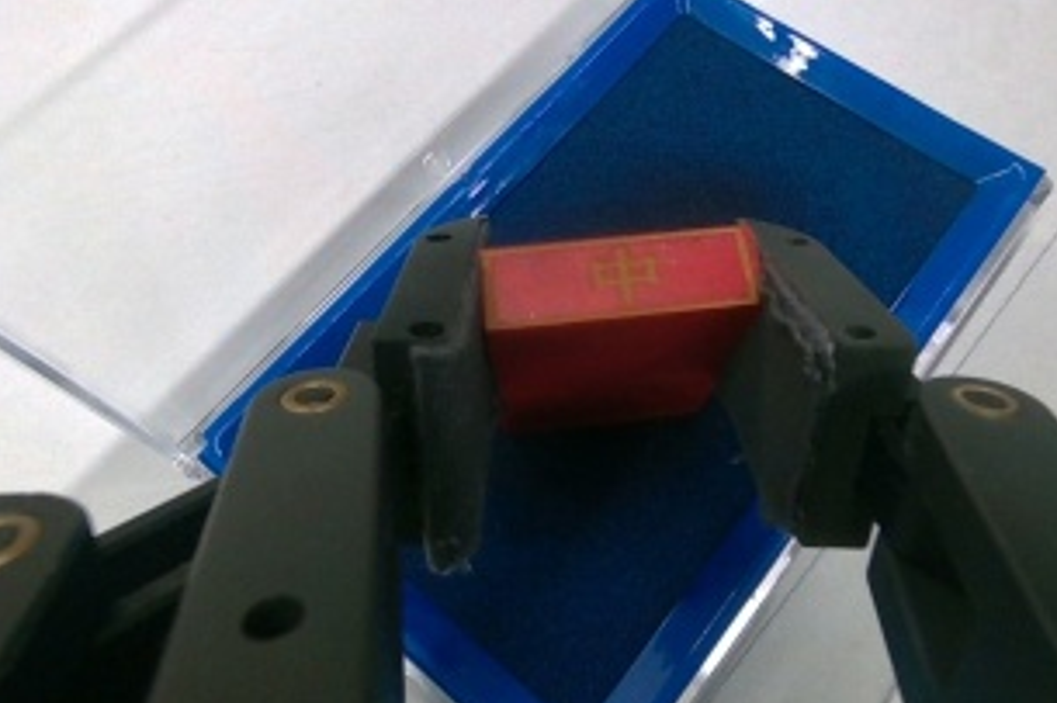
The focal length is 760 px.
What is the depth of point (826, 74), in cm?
14.3
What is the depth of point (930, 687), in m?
0.067
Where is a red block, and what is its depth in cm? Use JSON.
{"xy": [622, 313], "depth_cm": 8.1}
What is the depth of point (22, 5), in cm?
17.7
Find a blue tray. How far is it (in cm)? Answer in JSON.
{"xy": [708, 122], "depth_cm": 14.2}
